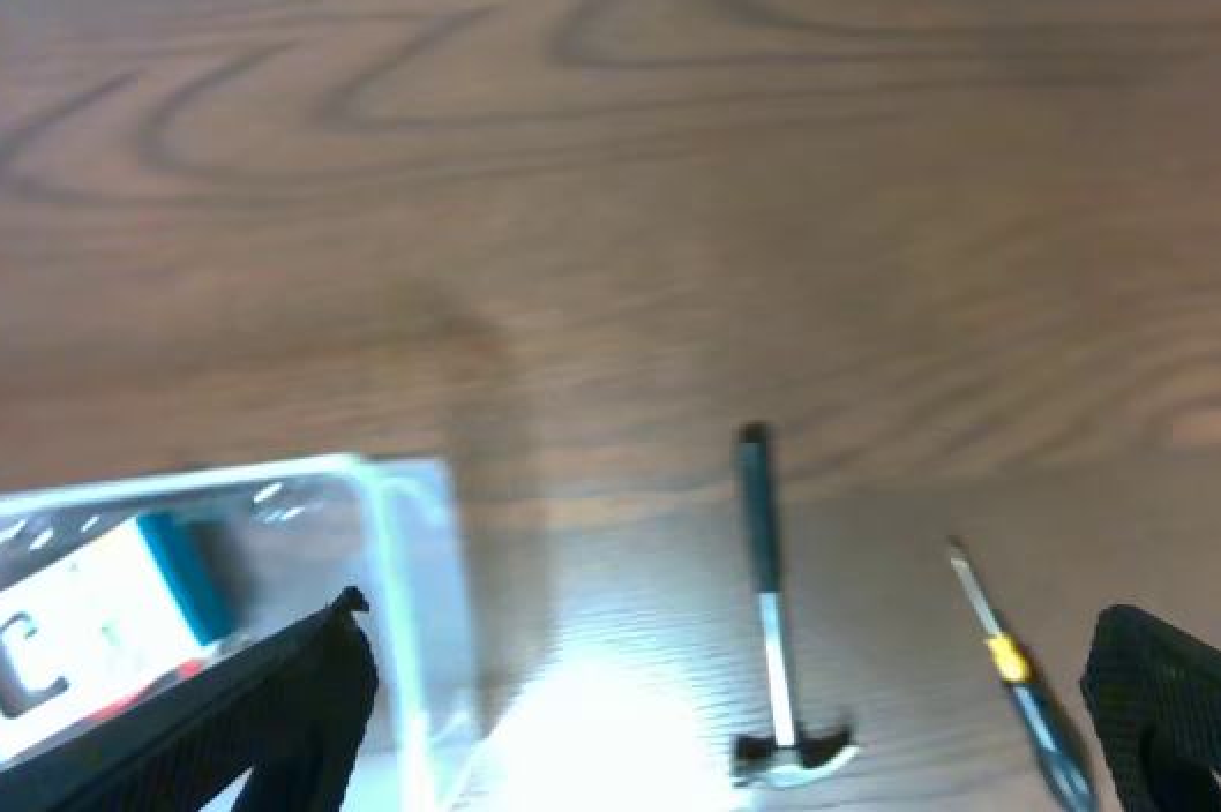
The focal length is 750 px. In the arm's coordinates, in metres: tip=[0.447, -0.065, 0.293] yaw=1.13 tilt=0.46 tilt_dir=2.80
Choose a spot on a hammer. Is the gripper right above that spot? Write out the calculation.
Hammer: at (783, 762)
Going straight down, the gripper lands at: (753, 478)
Offset right in the image ≈ 0.015 m
Offset up in the image ≈ -0.148 m
Image right, in the arm's axes = (cos(yaw), sin(yaw)) = (cos(1.13), sin(1.13)) = (0.427, 0.904)
Image up, in the arm's axes = (-sin(yaw), cos(yaw)) = (-0.904, 0.427)
Move = offset right × image right + offset up × image up = 0.015 × (0.427, 0.904) + (-0.148) × (-0.904, 0.427) = (0.140, -0.050) m
Goal = tip + move = (0.447, -0.065) + (0.140, -0.050) = (0.587, -0.115) m
Distance to move = √(0.140² + (-0.050)²) = 0.149 m
Lined up (within 0.02 m)? 0.149 ≥ 0.02, so no
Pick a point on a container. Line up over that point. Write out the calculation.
Container: at (310, 524)
Going straight down, the gripper lands at: (753, 478)
Offset right in the image ≈ -0.245 m
Offset up in the image ≈ -0.028 m
Image right, in the arm's axes = (cos(yaw), sin(yaw)) = (cos(1.13), sin(1.13)) = (0.427, 0.904)
Image up, in the arm's axes = (-sin(yaw), cos(yaw)) = (-0.904, 0.427)
Move = offset right × image right + offset up × image up = -0.245 × (0.427, 0.904) + (-0.028) × (-0.904, 0.427) = (-0.079, -0.233) m
Goal = tip + move = (0.447, -0.065) + (-0.079, -0.233) = (0.368, -0.298) m
Distance to move = √((-0.079)² + (-0.233)²) = 0.246 m
Lined up already (within 0.02 m)? 0.246 ≥ 0.02, so no
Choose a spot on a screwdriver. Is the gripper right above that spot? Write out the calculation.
Screwdriver: at (1049, 730)
Going straight down, the gripper lands at: (753, 478)
Offset right in the image ≈ 0.149 m
Offset up in the image ≈ -0.126 m
Image right, in the arm's axes = (cos(yaw), sin(yaw)) = (cos(1.13), sin(1.13)) = (0.427, 0.904)
Image up, in the arm's axes = (-sin(yaw), cos(yaw)) = (-0.904, 0.427)
Move = offset right × image right + offset up × image up = 0.149 × (0.427, 0.904) + (-0.126) × (-0.904, 0.427) = (0.178, 0.081) m
Goal = tip + move = (0.447, -0.065) + (0.178, 0.081) = (0.625, 0.016) m
Distance to move = √(0.178² + 0.081²) = 0.196 m
Lined up (within 0.02 m)? 0.196 ≥ 0.02, so no
